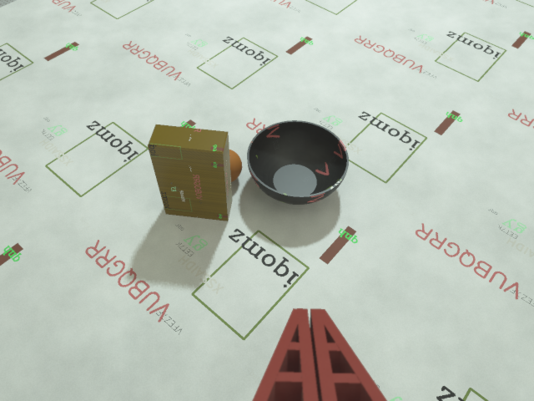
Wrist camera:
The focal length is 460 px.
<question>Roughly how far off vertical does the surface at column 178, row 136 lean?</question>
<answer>about 90°</answer>
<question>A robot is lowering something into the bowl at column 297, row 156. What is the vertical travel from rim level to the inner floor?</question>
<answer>about 3.2cm</answer>
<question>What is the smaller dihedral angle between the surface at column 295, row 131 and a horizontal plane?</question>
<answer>about 71°</answer>
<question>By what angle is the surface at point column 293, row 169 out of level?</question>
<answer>about 0°</answer>
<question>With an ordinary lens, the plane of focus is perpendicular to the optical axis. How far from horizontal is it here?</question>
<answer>about 36°</answer>
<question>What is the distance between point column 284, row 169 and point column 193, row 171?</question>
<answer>about 10.3cm</answer>
